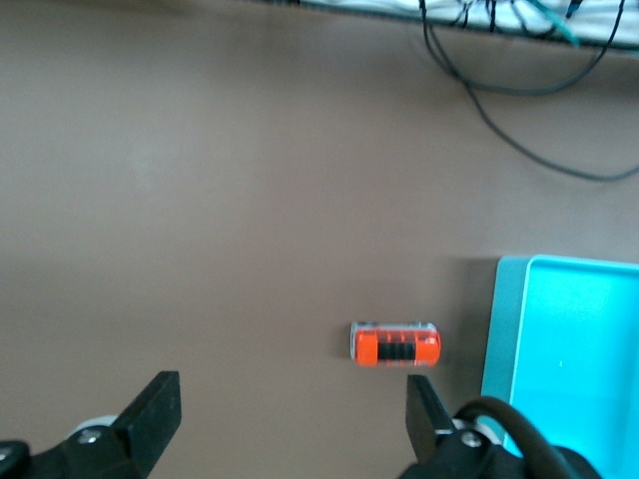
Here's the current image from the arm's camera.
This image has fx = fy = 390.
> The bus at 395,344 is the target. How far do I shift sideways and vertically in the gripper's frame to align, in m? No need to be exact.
It's 0.11 metres to the right and 0.12 metres down in the gripper's frame.
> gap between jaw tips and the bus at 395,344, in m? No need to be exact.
My estimate: 0.38 metres.
